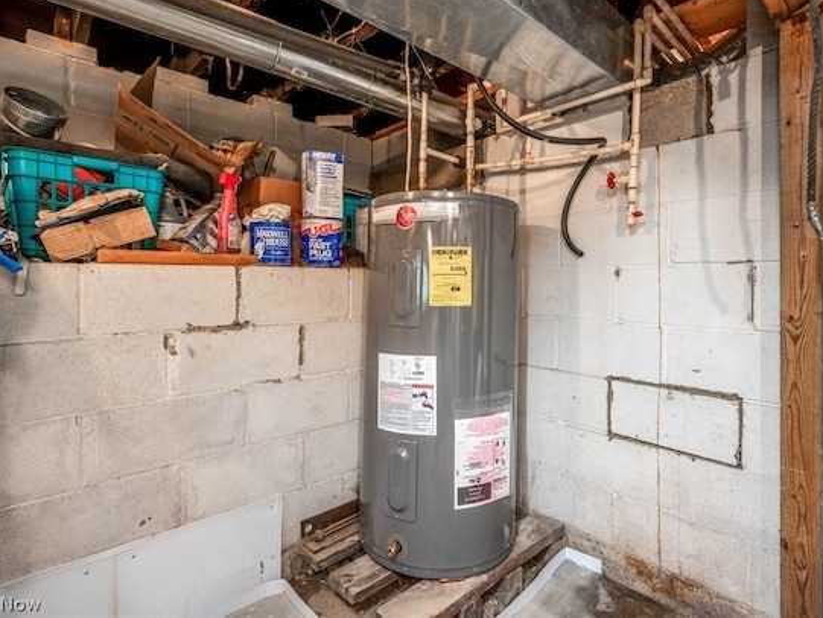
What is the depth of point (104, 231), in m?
1.258
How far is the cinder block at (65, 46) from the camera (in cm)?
175.0
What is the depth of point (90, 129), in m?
1.804
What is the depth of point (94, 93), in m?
1.813
